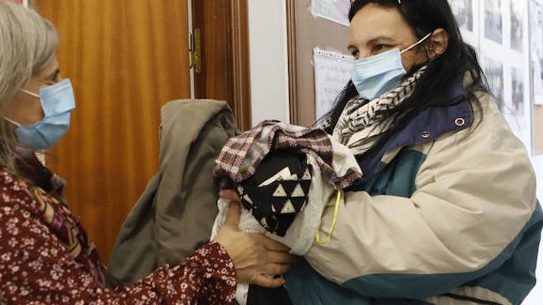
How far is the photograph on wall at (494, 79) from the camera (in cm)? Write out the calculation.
Endpoints: (491, 58), (498, 101)
Real span ≈ 21.3 cm
Apparent span = sqrt((498 - 491)^2 + (101 - 58)^2) = 44 px
Focal length ≈ 830 px
Depth = focal length * real span / apparent span = 830 * 21.3 / 44 = 401.8 cm
